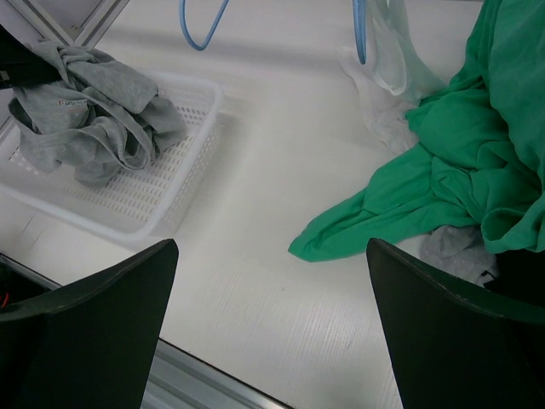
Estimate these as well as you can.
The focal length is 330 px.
the green garment @ (409, 204) forward separation from the gripper tips along the gripper's axis: 0.192 m
the green garment @ (409, 204) L-R distance from jaws: right by 0.175 m
